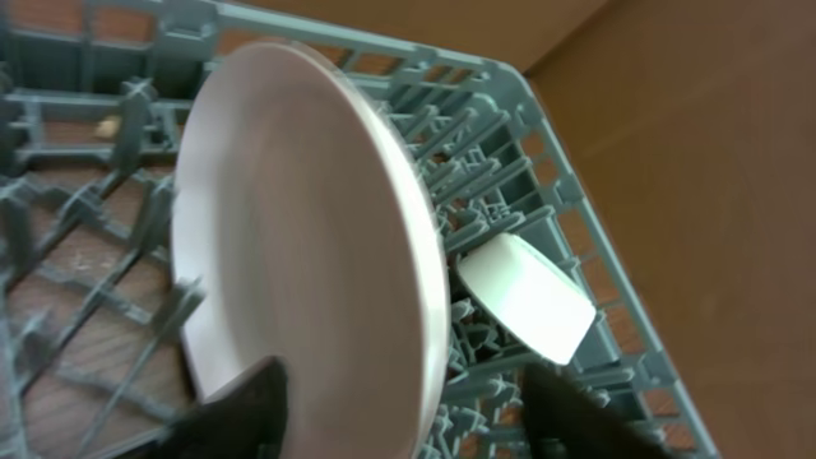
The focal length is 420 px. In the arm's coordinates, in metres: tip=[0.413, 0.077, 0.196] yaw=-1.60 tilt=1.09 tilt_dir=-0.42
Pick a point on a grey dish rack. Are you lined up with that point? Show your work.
Grey dish rack: pixel (454, 97)
Going straight down, the gripper lands at: (205, 430)
Error right in the image ≈ 0.164 m
Error up in the image ≈ 0.326 m
Image right, in the arm's axes = (cos(yaw), sin(yaw)) = (cos(-1.60), sin(-1.60)) = (-0.029, -1.000)
Image up, in the arm's axes = (-sin(yaw), cos(yaw)) = (1.000, -0.029)
Move = error right × image right + error up × image up = 0.164 × (-0.029, -1.000) + 0.326 × (1.000, -0.029) = (0.321, -0.173) m
Target = tip + move = (0.413, 0.077) + (0.321, -0.173) = (0.734, -0.096) m
Length of the move = √(0.321² + (-0.173)²) = 0.365 m
Lined up (within 0.02 m)? 0.365 ≥ 0.02, so no
